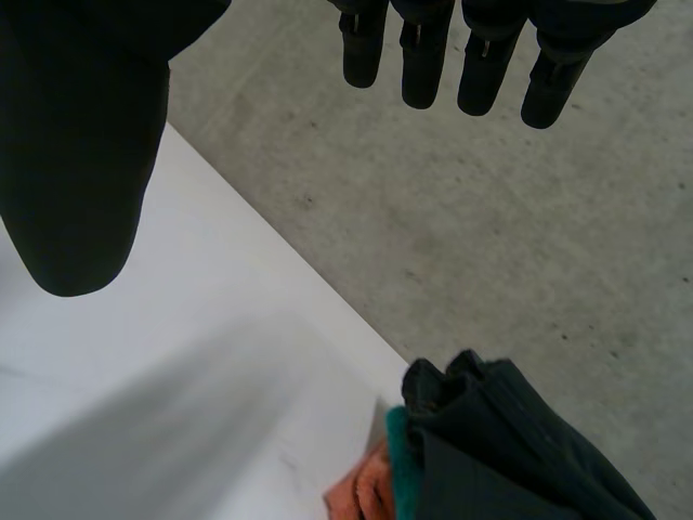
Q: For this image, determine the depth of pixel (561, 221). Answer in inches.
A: Approx. 24.5 inches.
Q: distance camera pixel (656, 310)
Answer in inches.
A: Approx. 24.2 inches.
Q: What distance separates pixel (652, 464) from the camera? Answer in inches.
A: Approx. 25.7 inches.
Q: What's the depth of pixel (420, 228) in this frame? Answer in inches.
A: Approx. 26.2 inches.
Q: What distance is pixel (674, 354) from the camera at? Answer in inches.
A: Approx. 24.4 inches.
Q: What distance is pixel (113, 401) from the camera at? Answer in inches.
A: Approx. 10.3 inches.
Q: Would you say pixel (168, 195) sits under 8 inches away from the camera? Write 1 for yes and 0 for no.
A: 0
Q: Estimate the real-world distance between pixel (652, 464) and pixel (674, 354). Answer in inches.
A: Approx. 7.1 inches.
